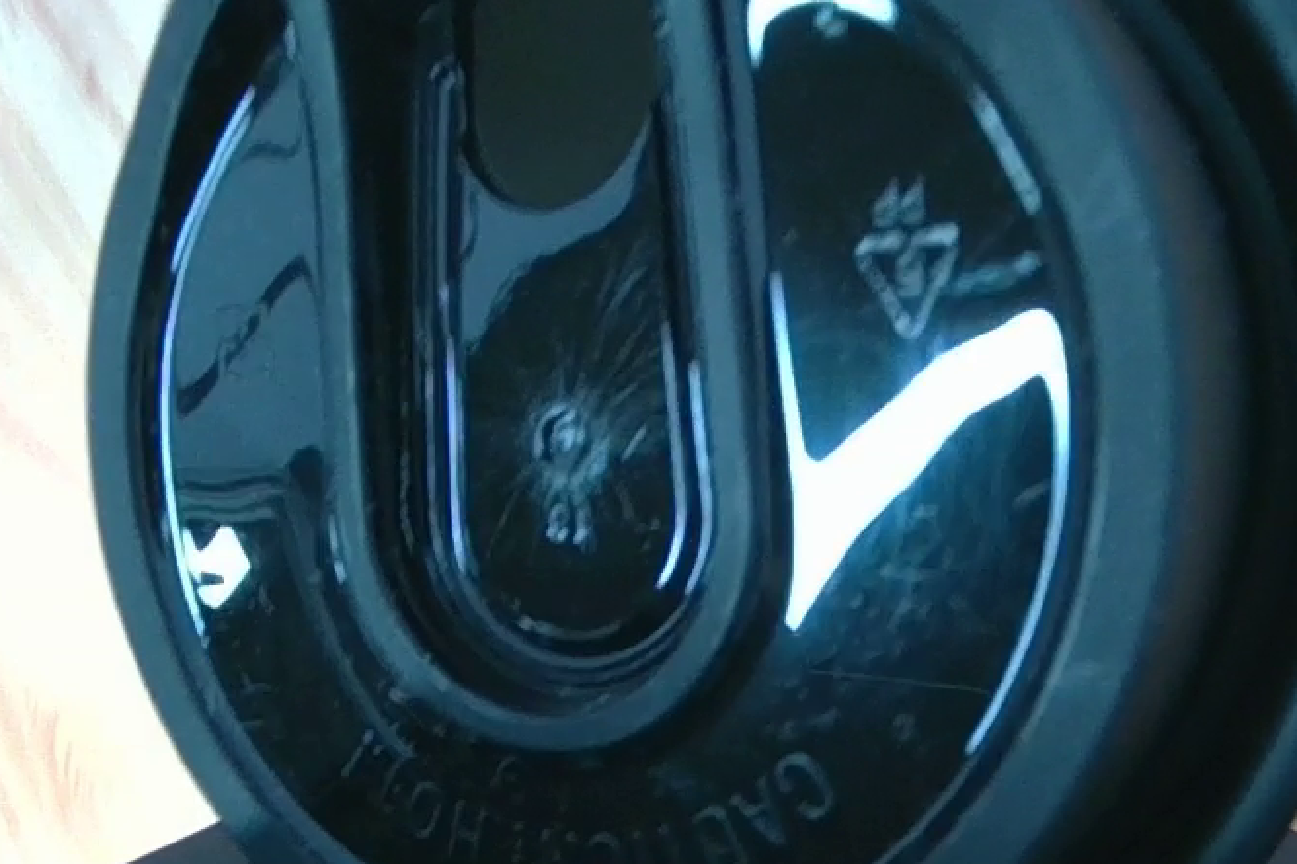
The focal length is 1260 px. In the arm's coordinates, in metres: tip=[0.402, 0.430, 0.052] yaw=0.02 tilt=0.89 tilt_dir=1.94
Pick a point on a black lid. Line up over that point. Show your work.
Black lid: pixel (693, 490)
Where the gripper would land: (835, 708)
Error right in the picture ≈ 0.027 m, after correcting for the viewing angle (in raw pixels, the point is left of the landing spot)
Error up in the picture ≈ 0.027 m
Picture right, in the arm's axes = (cos(yaw), sin(yaw)) = (cos(0.02), sin(0.02)) = (1.000, 0.020)
Picture up, in the arm's axes = (-sin(yaw), cos(yaw)) = (-0.020, 1.000)
Move = error right × picture right + error up × picture up = 0.027 × (1.000, 0.020) + 0.027 × (-0.020, 1.000) = (0.026, 0.028) m
Target = tip + move = (0.402, 0.430) + (0.026, 0.028) = (0.428, 0.458) m
Length of the move = √(0.026² + 0.028²) = 0.038 m
Lined up to begin with (within 0.02 m)? 0.038 ≥ 0.02, so no
